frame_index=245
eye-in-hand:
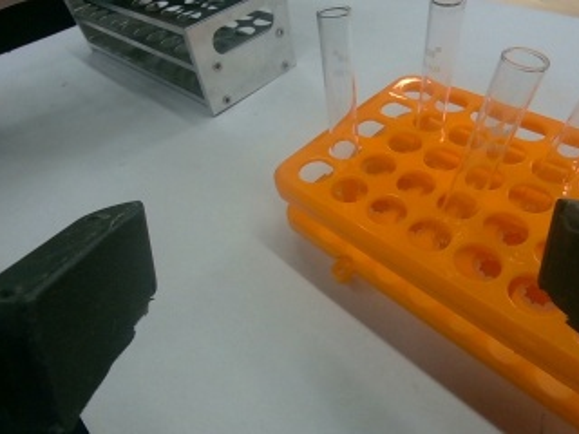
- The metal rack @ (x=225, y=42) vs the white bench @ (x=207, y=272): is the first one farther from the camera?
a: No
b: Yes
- b
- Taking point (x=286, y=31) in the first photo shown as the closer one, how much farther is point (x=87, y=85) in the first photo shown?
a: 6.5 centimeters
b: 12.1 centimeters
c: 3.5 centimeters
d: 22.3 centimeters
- a
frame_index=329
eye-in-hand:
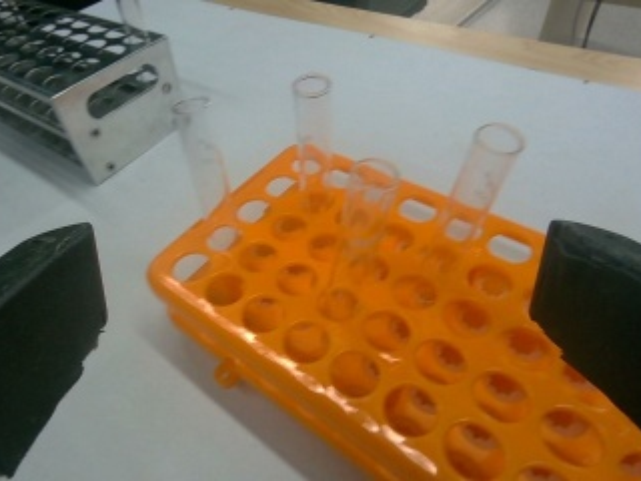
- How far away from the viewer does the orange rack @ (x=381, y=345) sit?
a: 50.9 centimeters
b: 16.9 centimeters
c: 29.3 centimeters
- b
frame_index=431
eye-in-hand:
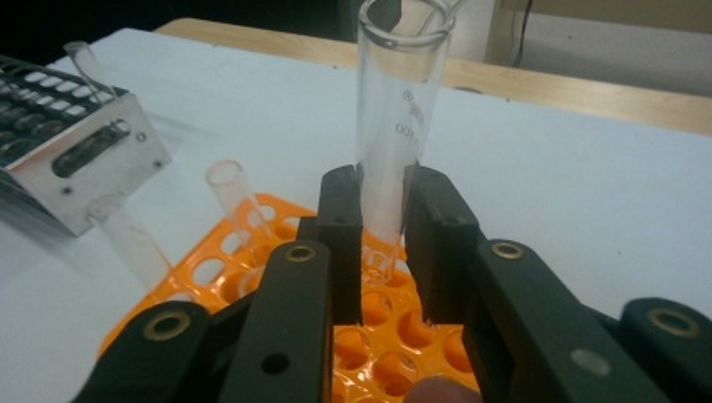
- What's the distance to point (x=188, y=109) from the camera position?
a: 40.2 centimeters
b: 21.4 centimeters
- a
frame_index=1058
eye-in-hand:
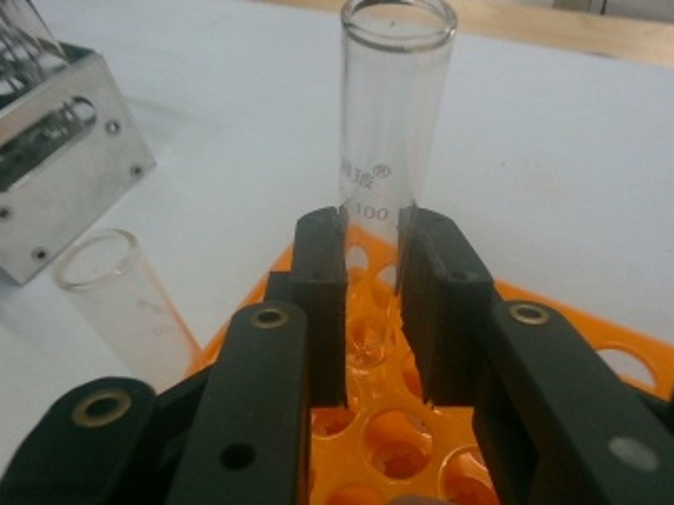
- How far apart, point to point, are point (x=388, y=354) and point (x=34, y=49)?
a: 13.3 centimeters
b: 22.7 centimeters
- b
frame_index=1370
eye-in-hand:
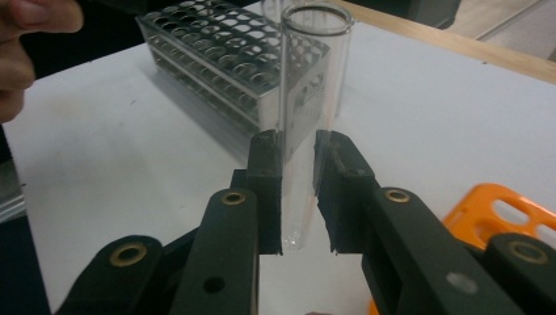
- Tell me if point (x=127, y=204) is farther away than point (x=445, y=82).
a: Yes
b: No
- b
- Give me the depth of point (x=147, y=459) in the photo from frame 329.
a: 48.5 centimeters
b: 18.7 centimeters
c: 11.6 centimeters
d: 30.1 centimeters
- b
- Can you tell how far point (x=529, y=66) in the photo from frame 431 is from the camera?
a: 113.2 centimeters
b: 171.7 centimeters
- b
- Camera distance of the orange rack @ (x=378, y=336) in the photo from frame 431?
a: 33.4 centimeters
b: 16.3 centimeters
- b
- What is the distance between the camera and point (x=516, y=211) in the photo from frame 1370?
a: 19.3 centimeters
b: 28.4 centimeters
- a
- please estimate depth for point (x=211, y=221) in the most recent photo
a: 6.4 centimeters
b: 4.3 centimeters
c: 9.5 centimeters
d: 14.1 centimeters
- a
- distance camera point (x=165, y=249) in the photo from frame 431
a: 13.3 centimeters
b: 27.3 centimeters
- b
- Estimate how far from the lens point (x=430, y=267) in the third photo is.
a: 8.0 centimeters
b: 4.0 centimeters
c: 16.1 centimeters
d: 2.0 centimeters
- a
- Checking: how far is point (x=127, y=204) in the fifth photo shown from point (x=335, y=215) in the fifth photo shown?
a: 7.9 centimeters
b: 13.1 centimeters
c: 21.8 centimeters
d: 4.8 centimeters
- c
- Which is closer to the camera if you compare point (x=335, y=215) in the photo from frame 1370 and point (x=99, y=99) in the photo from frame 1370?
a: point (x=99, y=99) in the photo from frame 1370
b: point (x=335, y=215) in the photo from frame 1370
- b
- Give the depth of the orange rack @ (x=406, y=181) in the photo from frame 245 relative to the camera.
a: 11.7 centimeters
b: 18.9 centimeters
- b
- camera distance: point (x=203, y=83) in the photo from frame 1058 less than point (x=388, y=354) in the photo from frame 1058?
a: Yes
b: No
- b
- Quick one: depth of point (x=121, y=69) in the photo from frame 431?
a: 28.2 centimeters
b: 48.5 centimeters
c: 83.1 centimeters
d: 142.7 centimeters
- b
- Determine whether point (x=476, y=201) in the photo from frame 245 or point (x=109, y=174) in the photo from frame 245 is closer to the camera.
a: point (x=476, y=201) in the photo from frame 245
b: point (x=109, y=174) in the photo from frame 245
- a
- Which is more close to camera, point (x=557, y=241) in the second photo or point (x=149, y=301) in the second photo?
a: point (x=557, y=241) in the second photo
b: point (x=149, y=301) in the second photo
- a
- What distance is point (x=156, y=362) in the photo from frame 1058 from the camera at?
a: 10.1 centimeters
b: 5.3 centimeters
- a
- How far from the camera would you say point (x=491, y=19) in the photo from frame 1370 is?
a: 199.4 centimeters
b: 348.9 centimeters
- a
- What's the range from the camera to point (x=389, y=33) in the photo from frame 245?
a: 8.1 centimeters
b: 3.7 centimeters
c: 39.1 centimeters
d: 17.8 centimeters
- c
